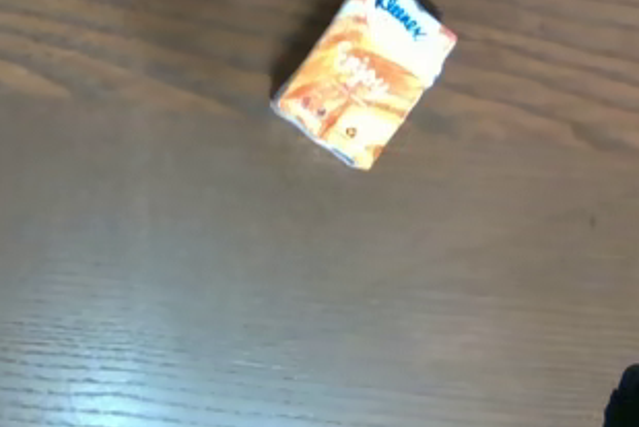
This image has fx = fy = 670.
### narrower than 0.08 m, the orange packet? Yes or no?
yes

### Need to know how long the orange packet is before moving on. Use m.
0.076

